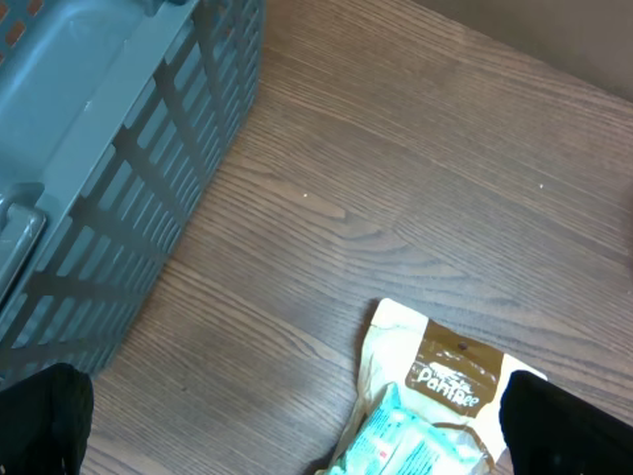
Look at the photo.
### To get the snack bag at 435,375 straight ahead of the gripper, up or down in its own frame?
down

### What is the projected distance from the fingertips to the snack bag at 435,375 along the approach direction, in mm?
~195 millimetres

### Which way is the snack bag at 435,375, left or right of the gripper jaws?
right

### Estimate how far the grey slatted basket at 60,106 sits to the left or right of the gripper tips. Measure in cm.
left by 22.9 centimetres

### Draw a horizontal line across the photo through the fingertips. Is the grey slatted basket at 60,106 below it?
no

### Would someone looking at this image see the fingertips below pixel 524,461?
no

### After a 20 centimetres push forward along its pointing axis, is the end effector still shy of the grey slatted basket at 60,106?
yes

